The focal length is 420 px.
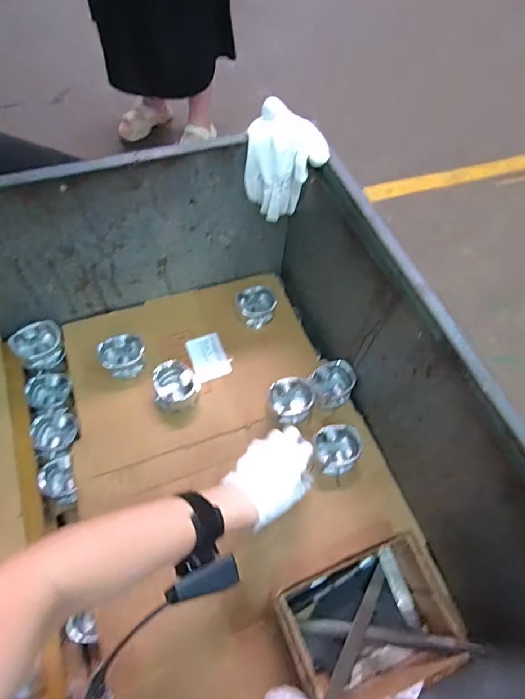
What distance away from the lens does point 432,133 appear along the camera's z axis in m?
1.640

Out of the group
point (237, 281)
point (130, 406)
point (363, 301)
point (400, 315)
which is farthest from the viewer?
point (237, 281)

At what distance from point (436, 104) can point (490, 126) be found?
0.343 m

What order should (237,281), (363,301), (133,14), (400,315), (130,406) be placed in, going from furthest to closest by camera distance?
(133,14)
(237,281)
(130,406)
(363,301)
(400,315)

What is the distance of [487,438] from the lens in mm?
453

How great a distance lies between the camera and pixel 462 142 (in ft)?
5.661

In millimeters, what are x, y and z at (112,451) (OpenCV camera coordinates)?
(-245, 166, 687)

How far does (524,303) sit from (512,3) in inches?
39.45

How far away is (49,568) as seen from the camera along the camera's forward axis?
30.3cm

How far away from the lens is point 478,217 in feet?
5.183

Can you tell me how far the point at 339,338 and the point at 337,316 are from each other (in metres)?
0.042

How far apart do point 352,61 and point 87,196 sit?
1.534 meters

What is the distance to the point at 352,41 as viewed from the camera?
5.382ft

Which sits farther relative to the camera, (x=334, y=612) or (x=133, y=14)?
(x=133, y=14)

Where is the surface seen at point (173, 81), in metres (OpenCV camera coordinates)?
(-0.315, -0.953, 1.497)

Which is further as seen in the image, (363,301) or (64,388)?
(64,388)

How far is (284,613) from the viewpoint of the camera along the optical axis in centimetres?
50.9

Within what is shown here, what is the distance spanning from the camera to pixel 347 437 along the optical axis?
0.692 meters

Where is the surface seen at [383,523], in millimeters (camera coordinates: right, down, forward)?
(190, 272, 658)

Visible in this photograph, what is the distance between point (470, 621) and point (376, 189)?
4.949 feet

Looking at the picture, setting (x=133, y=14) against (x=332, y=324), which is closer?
(x=332, y=324)

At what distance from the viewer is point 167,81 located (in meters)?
1.492

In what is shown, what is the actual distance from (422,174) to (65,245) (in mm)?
1543
